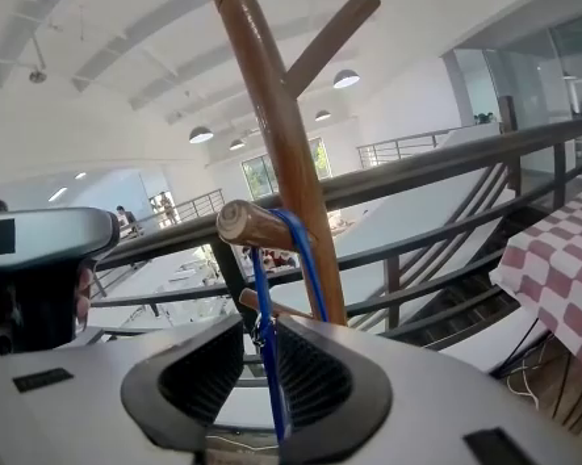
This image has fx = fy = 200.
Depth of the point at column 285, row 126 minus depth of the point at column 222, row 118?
-438.4cm

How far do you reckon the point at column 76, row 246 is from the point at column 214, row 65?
477.5cm

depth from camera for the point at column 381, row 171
47.0cm

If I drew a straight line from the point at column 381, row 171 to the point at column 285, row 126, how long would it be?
42.7cm

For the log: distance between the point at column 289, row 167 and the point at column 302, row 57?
7.7cm

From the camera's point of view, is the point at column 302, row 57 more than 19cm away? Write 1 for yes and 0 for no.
0

